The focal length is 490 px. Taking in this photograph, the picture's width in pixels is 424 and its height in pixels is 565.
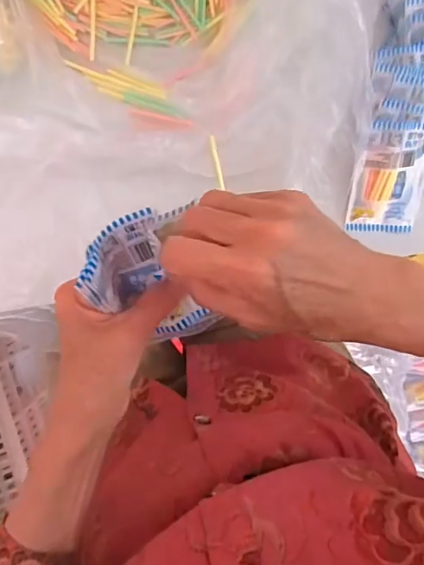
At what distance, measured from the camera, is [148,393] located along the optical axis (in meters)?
0.528

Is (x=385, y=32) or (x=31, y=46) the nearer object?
(x=31, y=46)

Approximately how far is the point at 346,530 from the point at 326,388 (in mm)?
236

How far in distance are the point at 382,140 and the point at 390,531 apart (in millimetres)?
314

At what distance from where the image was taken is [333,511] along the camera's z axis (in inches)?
11.81

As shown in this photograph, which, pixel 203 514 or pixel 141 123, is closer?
pixel 203 514

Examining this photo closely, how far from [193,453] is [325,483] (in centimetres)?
11.2

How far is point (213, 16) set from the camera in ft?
1.484

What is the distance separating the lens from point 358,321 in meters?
0.264

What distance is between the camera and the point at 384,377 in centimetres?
97.4

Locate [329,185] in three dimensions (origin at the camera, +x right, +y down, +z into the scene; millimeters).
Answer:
(106, -90, 445)

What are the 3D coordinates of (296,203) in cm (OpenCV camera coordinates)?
(4.4, -4.3, 26.0)

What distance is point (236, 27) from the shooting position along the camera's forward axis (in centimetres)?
45.6

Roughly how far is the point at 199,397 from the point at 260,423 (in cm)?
8.0

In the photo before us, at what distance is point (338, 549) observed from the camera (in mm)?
284

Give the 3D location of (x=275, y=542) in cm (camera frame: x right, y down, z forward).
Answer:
(3.4, 14.1, 28.8)

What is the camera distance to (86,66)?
44.2 centimetres

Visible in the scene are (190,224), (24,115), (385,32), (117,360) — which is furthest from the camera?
(385,32)

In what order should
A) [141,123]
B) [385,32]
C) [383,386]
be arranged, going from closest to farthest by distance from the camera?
[141,123], [385,32], [383,386]

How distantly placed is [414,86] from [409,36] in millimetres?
59

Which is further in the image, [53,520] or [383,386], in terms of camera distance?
[383,386]

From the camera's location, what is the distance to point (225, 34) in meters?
0.455

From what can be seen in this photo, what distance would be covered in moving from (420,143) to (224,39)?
21.0 centimetres
